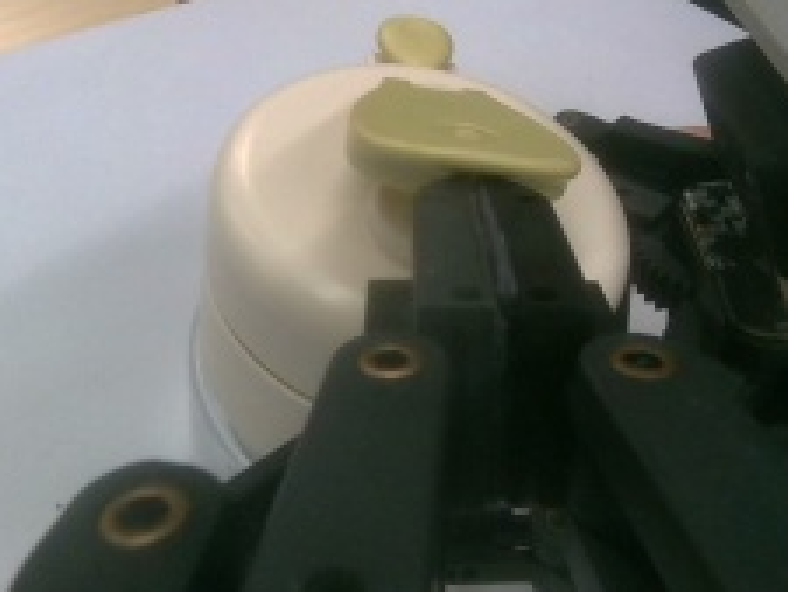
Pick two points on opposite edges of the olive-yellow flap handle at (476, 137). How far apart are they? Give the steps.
Physical span ≈ 3.2 cm
Edges: (348, 135), (568, 140)
Apparent span = √((568 - 348)² + (140 - 135)²) = 220 px
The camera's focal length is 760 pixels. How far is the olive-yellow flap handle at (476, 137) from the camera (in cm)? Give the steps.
Distance = focal length · physical span / apparent span = 760 · 3.2 / 220 = 11.1 cm
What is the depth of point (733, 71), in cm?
13.5
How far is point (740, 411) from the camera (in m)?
0.063
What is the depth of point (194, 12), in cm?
37.5
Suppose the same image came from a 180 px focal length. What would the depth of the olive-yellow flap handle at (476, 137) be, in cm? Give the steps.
Distance = focal length · physical span / apparent span = 180 · 3.2 / 220 = 2.6 cm
